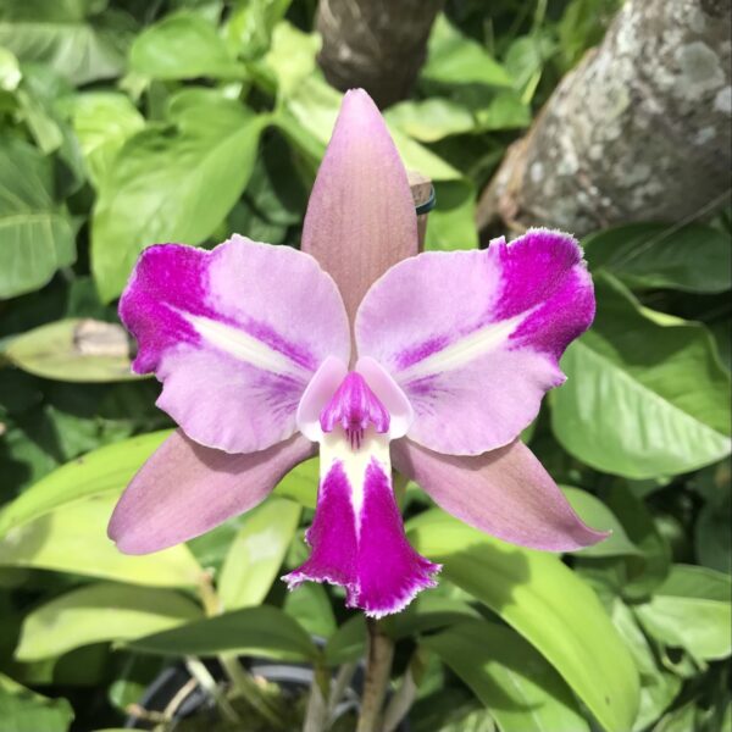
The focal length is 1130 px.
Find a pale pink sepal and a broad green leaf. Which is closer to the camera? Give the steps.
Pale pink sepal: at (360, 201), depth ≈ 29.8 cm
Broad green leaf: at (642, 393), depth ≈ 47.9 cm
Compare the depths: 29.8 < 47.9
Answer: pale pink sepal
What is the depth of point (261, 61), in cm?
50.5
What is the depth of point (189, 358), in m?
0.284
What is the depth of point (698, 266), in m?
0.484
